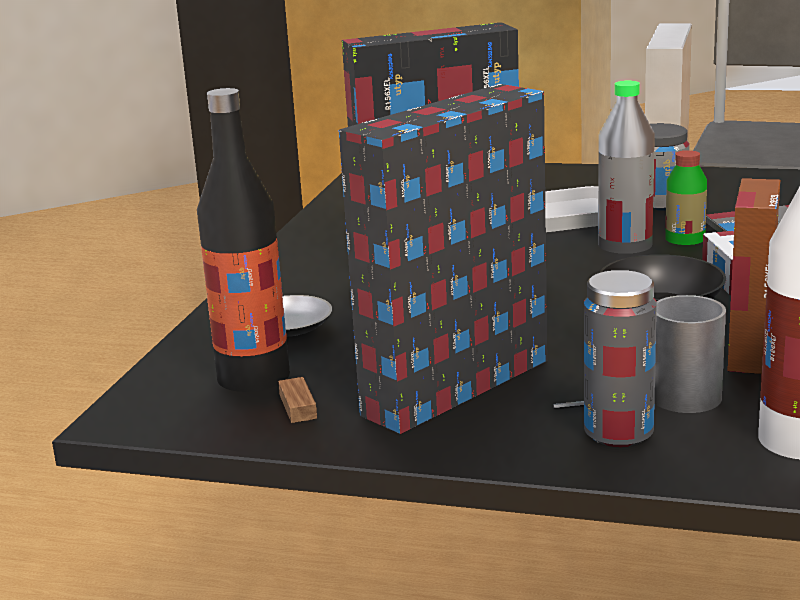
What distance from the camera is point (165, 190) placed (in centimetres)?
472.7

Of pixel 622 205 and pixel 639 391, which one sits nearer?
pixel 639 391

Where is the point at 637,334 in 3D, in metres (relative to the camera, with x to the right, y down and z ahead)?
(0.206, 0.030, 1.107)

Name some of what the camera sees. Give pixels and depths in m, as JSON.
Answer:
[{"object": "jar", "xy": [619, 358], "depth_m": 1.114}, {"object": "box", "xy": [446, 251], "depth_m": 1.181}]

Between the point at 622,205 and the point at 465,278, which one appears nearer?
the point at 465,278

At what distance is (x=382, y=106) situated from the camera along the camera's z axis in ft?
4.83

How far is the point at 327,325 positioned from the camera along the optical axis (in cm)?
144.9

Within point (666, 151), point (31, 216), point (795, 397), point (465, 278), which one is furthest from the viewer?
point (31, 216)

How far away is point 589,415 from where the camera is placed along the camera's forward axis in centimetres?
115.5

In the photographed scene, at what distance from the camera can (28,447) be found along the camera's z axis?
114.68 inches

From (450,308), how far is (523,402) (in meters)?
0.12

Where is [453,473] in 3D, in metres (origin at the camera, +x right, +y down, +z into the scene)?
(0.047, 0.153, 1.127)

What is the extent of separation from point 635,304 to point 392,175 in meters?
0.24

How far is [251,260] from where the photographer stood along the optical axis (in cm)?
125.1

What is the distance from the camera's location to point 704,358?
118.7 cm

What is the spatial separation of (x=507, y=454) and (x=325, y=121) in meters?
1.77

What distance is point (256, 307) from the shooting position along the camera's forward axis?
1270mm

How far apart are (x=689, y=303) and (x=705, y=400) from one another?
96 millimetres
